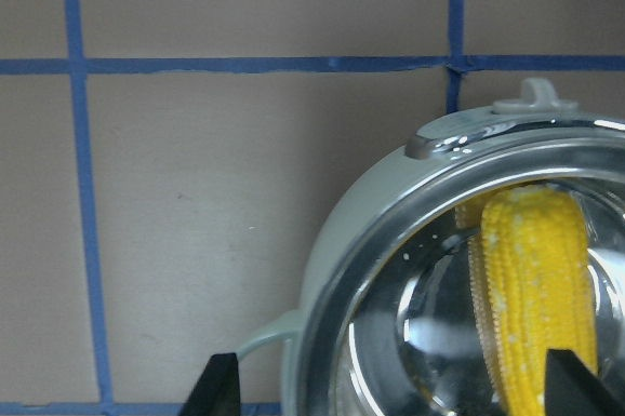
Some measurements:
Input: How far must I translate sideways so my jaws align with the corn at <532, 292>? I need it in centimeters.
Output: My estimate is 7.6 cm to the right.
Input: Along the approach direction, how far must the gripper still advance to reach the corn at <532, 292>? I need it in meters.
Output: Close to 0.083 m.
